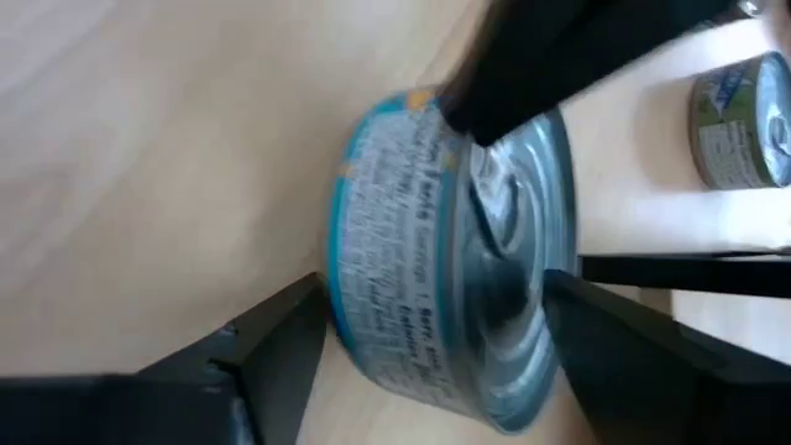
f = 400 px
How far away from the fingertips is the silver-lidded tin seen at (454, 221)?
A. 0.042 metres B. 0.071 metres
A
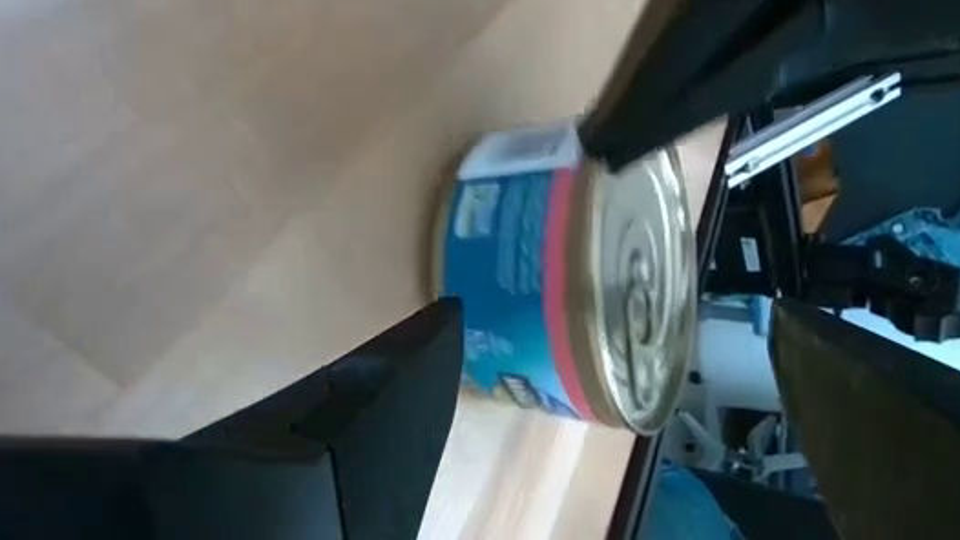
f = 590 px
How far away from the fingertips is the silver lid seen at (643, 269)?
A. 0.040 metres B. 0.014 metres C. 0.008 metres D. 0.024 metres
A
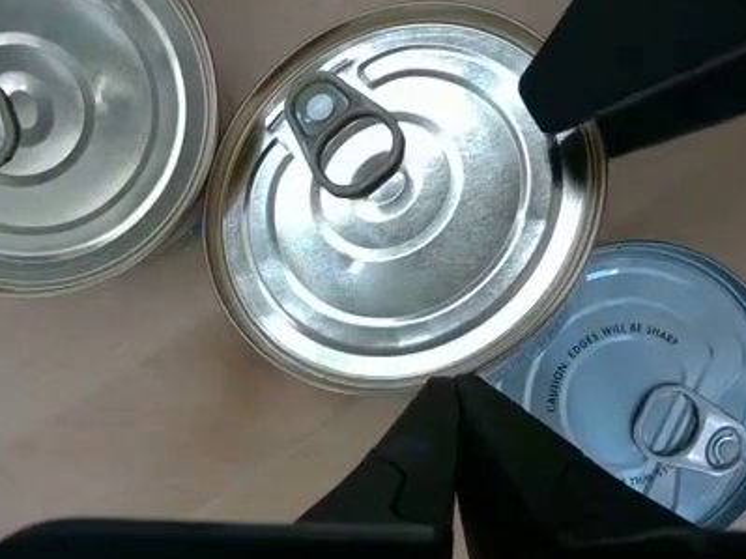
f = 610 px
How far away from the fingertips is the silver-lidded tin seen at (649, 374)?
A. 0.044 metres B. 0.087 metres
B
